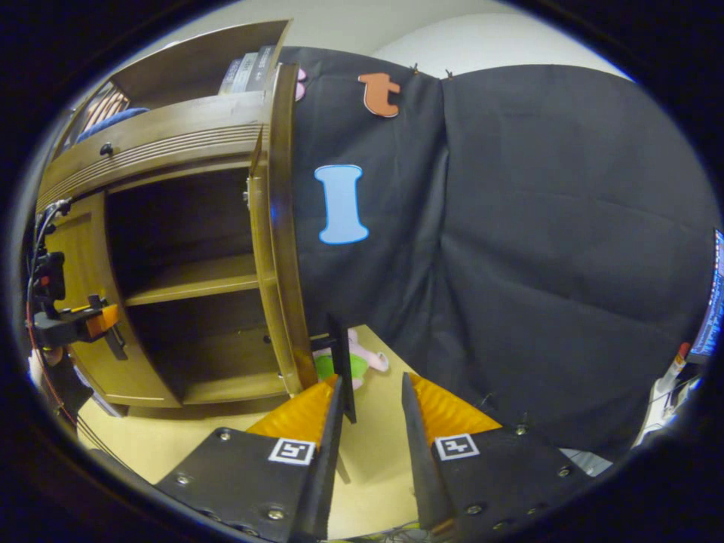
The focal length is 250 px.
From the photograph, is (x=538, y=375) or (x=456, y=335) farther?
(x=456, y=335)

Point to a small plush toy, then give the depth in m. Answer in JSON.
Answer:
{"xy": [358, 362], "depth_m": 0.588}

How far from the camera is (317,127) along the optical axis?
0.71m

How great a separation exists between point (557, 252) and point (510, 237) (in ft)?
0.63

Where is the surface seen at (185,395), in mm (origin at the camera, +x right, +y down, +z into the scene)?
(-408, 317, 373)

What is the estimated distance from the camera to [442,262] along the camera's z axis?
1.06 meters

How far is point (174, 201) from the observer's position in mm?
480

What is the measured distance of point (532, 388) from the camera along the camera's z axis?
66.3cm

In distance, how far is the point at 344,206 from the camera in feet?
2.69

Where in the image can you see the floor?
(185,445)

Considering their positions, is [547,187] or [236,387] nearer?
[236,387]

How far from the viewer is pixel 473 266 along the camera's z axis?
90.7 centimetres

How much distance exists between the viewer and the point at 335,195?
80.1cm

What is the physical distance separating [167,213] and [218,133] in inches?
14.88

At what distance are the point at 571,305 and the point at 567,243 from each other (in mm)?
220

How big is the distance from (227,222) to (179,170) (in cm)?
32.2

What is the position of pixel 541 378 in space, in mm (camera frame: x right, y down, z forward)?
(669, 450, 630)

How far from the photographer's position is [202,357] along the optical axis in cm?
53.0

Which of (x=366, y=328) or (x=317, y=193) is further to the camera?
(x=366, y=328)
